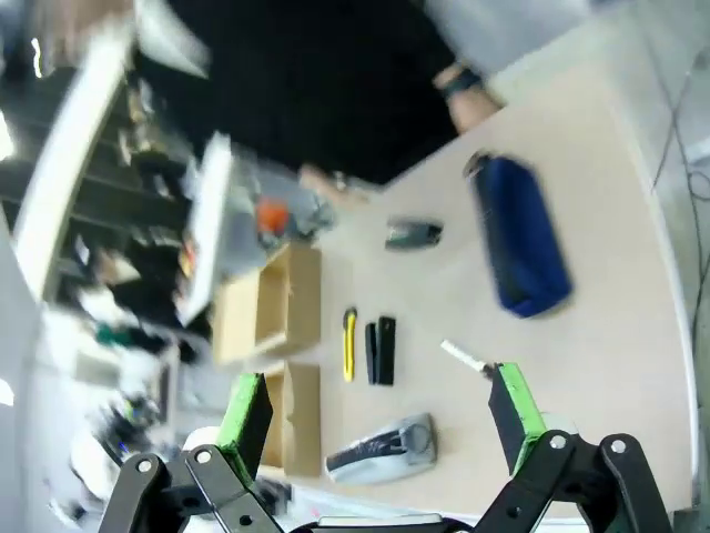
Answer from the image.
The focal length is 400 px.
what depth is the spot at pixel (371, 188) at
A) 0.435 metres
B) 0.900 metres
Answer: B)
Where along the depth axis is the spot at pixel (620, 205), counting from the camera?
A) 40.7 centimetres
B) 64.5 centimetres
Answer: A)
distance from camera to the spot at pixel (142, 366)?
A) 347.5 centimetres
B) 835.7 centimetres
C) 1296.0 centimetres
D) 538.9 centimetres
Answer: D)
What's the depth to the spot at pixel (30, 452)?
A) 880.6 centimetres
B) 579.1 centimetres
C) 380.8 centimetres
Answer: C)
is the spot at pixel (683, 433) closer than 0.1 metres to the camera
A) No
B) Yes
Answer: A)
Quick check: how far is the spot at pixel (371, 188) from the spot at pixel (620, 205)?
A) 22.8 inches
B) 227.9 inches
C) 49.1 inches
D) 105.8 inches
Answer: A)
